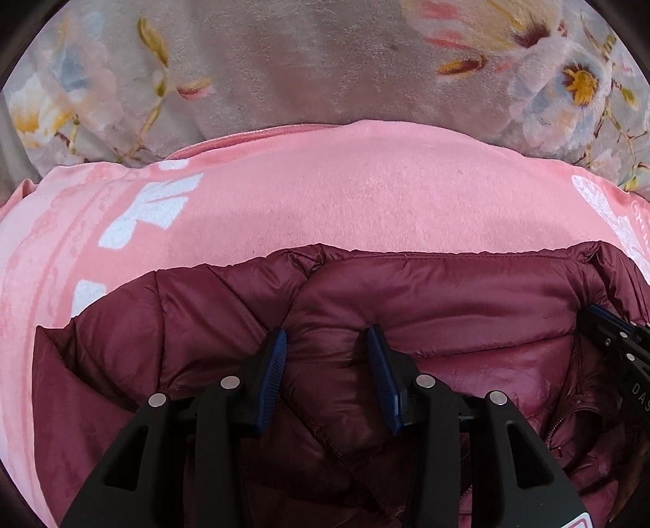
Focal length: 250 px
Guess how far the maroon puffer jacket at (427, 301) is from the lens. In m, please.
0.11 m
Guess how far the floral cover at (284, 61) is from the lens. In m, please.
0.16 m
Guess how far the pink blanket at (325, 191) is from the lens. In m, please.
0.17 m
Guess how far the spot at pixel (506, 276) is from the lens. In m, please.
0.11 m
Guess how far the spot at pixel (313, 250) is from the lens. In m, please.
0.13 m
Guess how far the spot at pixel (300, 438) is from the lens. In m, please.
0.09 m
